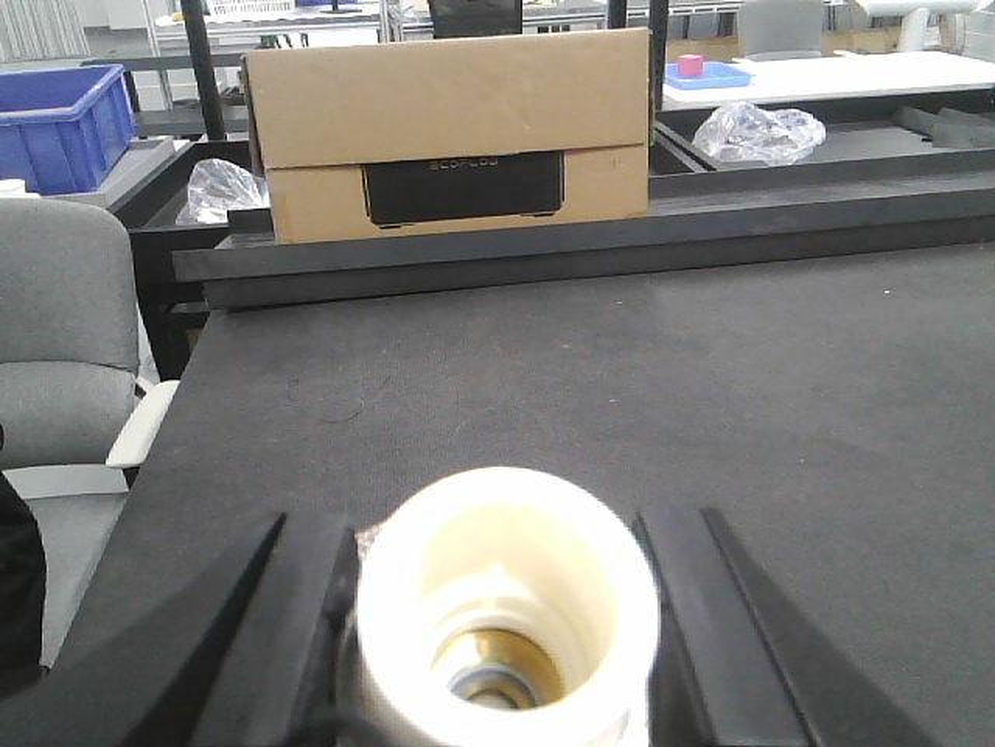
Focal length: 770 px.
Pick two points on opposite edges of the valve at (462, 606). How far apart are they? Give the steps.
Real span ≈ 3.6 cm
Endpoints: (355, 606), (659, 606)
Span in pixels = 659 − 355 = 304 px
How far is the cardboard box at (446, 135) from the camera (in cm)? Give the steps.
Real span ≈ 46.7 cm
Endpoints: (254, 148), (648, 122)
Span in pixels = √((648 − 254)² + (148 − 122)²) = 395 px
Depth = focal length × real span ÷ span in pixels = 770 × 46.7 ÷ 395 = 91.0 cm
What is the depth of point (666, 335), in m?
0.851
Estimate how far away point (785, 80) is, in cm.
223.6
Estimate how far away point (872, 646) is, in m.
0.480
